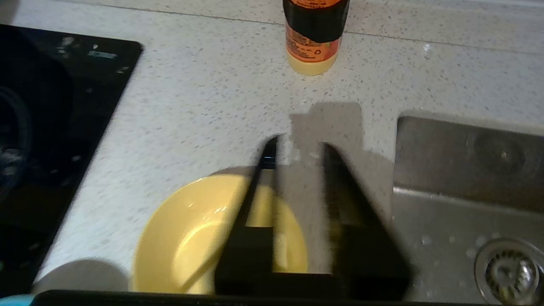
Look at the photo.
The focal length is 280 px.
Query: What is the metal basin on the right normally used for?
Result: Washing dishes
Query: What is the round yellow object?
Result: A bowl
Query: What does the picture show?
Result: A robot gripper hovers over a speckled white kitchen counter with a yellow bowl, a bottle with an orange and black label, a sink and a black cooktop.
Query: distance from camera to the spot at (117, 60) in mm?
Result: approximately 310 millimetres
